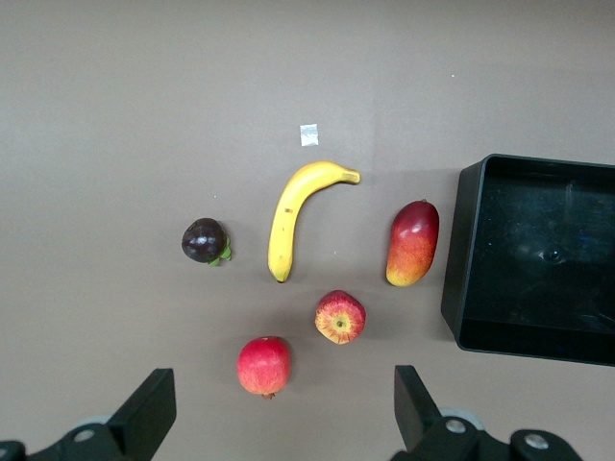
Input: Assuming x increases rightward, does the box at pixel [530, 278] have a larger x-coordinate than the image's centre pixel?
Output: yes
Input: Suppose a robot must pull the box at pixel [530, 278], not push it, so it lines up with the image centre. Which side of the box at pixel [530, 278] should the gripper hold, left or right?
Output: left
